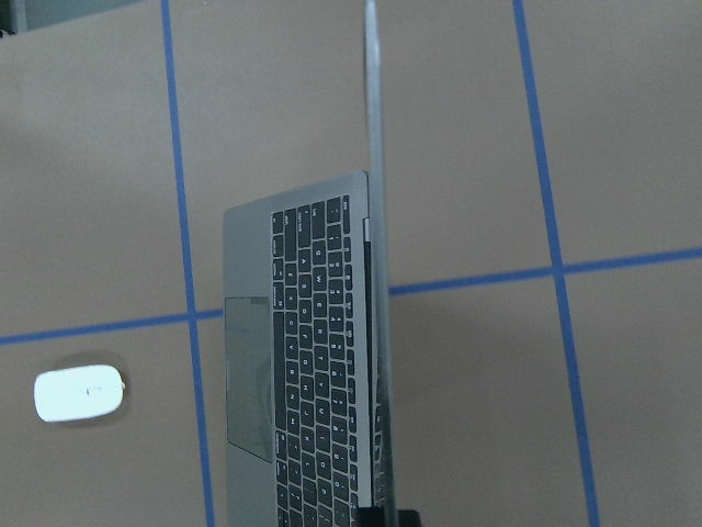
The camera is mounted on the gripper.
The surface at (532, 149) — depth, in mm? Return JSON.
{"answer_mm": 518}

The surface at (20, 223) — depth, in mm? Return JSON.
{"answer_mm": 629}

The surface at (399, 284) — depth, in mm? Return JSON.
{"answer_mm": 534}

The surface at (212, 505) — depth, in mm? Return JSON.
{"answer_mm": 550}

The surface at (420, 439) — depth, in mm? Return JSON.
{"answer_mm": 528}

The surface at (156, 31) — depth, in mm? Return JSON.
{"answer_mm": 609}

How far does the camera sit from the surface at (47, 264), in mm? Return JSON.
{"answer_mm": 618}

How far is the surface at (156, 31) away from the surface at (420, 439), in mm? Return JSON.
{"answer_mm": 559}

